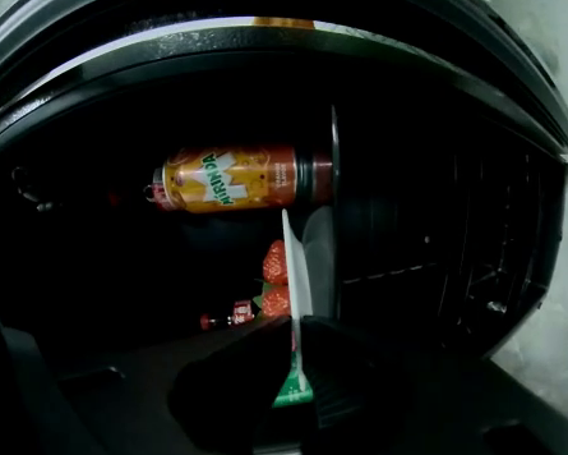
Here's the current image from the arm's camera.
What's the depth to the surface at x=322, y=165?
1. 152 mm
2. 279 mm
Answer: 1
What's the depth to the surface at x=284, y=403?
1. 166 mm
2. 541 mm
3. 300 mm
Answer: 1
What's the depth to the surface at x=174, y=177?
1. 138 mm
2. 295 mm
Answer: 1
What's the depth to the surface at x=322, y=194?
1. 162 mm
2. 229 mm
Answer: 1
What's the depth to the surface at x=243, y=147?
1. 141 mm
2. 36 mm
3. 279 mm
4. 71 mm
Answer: 1
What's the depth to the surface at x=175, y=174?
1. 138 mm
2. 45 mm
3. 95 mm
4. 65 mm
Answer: 1
